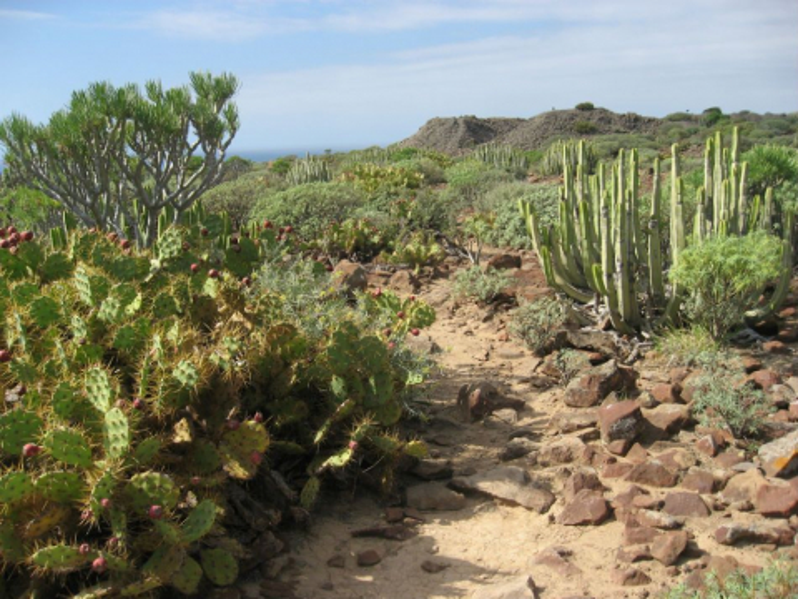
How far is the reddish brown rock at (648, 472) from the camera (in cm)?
443.0
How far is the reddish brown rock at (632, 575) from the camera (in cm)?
356.8
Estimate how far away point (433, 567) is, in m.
3.85
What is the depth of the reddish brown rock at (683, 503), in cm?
406.6
